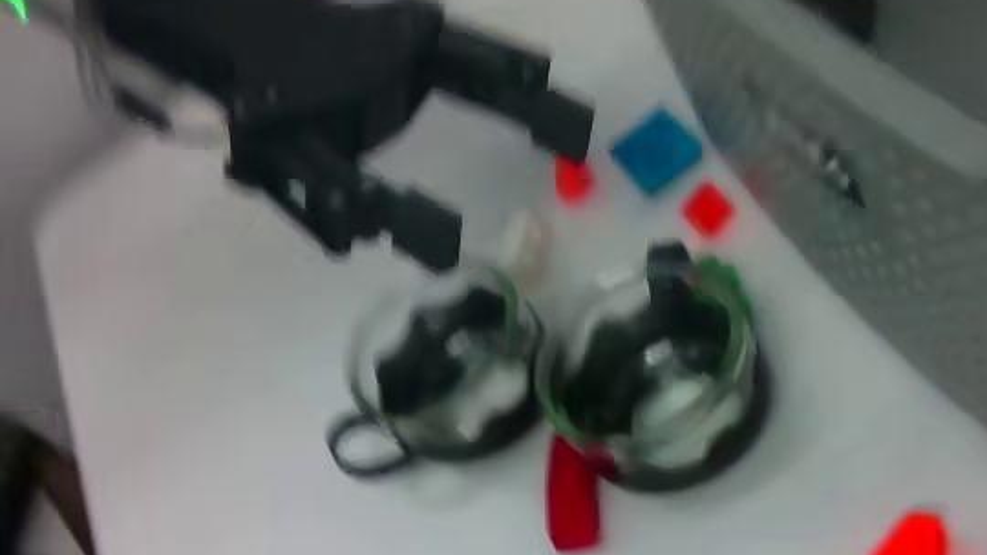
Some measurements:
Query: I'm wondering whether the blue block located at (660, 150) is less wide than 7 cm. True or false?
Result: True.
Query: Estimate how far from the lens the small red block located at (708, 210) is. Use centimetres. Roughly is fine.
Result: About 45 cm.
